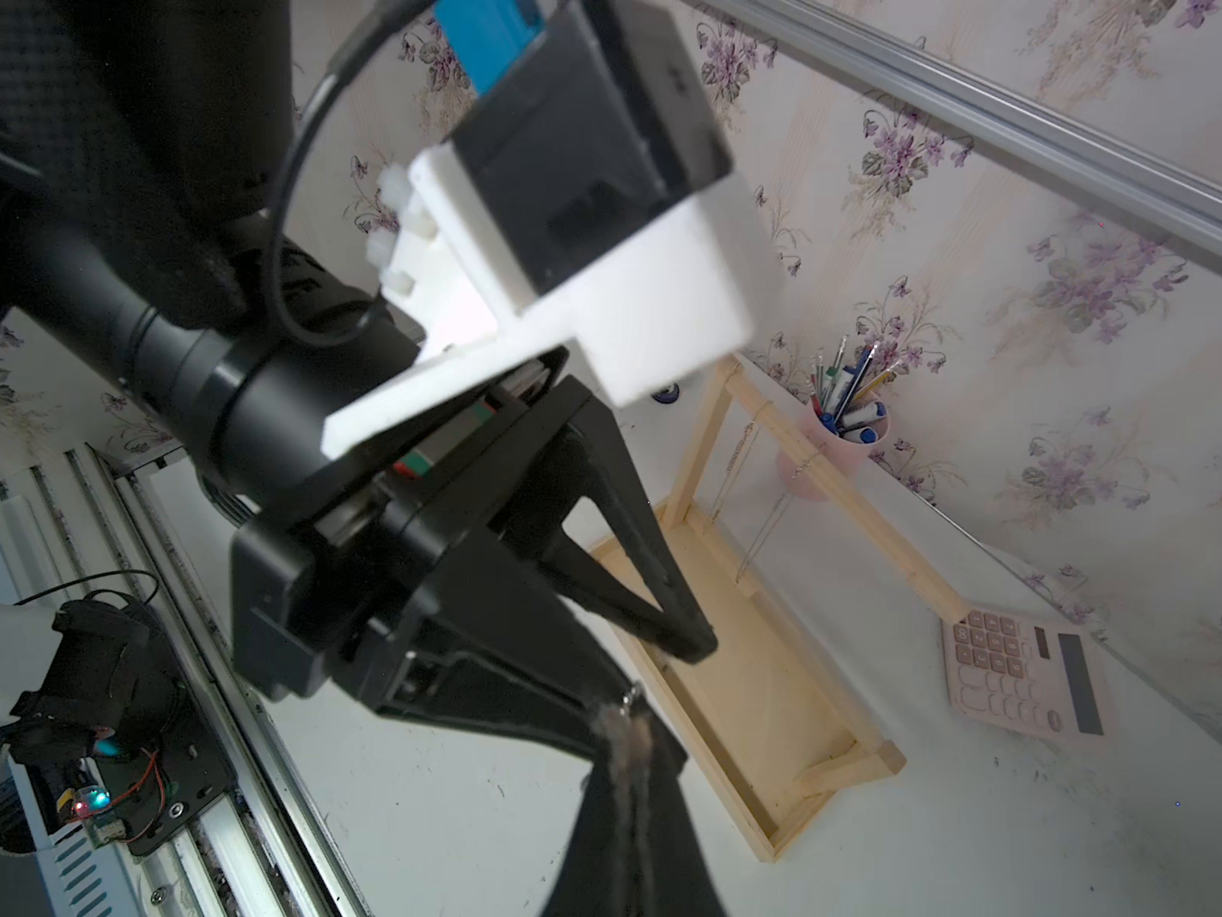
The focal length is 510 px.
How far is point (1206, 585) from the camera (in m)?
0.532
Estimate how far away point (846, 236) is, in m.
0.618
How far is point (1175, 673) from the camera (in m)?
0.592
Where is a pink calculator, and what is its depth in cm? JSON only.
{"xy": [1023, 670], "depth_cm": 54.7}
